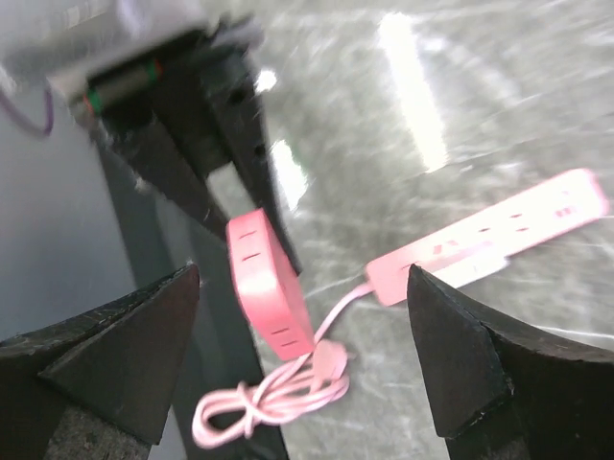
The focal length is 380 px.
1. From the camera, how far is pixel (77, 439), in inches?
3.0
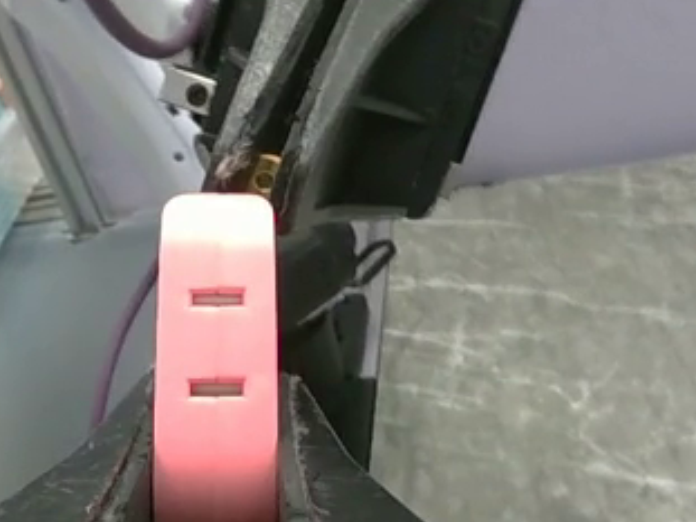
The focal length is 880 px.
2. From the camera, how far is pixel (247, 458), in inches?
4.7
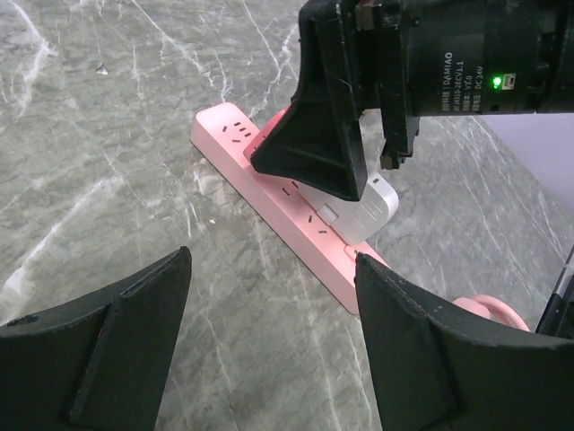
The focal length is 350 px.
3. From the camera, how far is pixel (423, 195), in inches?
16.2
